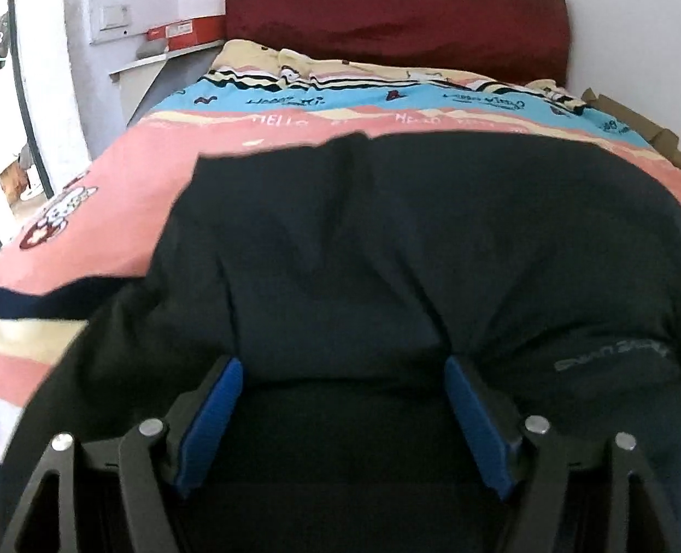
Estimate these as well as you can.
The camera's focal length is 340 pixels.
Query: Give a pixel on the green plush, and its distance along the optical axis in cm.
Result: no green plush in view
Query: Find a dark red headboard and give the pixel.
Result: (x=397, y=11)
